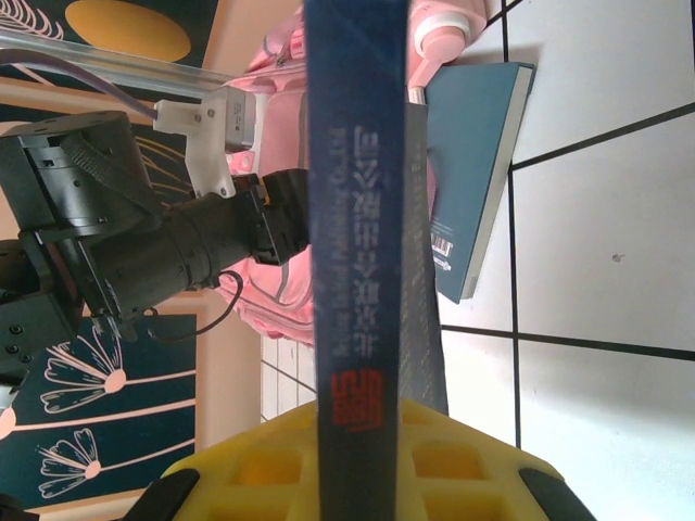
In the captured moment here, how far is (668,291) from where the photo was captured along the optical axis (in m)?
0.18

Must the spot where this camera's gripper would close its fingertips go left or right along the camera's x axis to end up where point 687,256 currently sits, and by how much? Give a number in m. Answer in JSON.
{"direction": "right", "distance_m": 0.136}

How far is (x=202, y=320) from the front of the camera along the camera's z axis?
797 mm

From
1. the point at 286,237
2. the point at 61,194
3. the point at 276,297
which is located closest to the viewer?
the point at 61,194

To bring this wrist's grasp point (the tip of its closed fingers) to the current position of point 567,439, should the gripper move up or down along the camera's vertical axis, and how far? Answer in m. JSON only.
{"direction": "down", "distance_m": 0.055}

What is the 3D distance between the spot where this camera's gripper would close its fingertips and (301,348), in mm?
512

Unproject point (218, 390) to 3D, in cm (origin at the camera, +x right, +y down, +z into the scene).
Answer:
(-24.0, 23.4, 80.0)

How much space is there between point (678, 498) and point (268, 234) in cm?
26.1

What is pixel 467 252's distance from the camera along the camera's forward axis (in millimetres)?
276

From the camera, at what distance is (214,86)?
31.70 inches

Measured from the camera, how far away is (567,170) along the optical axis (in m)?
0.22

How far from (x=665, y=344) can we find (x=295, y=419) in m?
0.17

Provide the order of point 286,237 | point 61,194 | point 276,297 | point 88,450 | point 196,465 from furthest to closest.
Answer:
point 88,450 → point 276,297 → point 286,237 → point 61,194 → point 196,465

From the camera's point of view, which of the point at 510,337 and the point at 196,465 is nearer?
the point at 196,465

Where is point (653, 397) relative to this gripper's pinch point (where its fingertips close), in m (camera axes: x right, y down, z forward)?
(0.130, 0.023, 0.090)

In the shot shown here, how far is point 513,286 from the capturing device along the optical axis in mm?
255

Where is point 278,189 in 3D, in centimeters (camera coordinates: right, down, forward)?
(-5.0, -5.5, 31.1)

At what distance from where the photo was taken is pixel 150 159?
78.5 cm

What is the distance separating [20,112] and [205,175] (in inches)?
24.32

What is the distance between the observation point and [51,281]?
235 mm

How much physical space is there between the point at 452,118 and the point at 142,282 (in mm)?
226

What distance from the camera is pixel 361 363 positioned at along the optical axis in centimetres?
5.0

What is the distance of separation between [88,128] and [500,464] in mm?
241

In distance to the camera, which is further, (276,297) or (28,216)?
(276,297)

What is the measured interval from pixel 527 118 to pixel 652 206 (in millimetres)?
91

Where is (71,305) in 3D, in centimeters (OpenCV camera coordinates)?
(-16.0, 2.3, 24.6)
